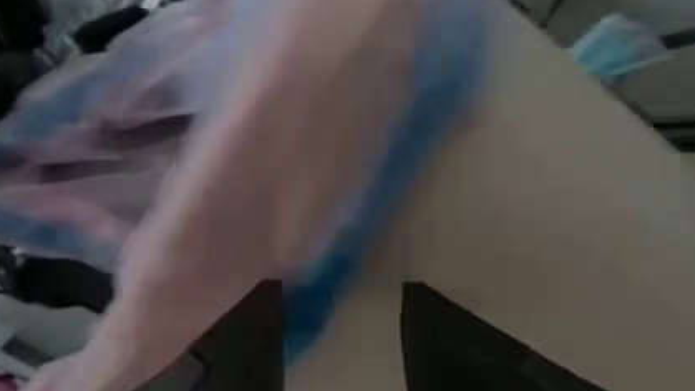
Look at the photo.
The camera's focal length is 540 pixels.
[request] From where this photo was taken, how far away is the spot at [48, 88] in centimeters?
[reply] 21.8 centimetres
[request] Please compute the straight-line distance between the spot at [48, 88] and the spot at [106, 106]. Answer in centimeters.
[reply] 2.5 centimetres
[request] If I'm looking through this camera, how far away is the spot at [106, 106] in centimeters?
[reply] 23.1 centimetres
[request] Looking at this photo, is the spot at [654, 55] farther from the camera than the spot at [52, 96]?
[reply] yes
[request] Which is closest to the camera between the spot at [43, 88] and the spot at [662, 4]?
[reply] the spot at [43, 88]
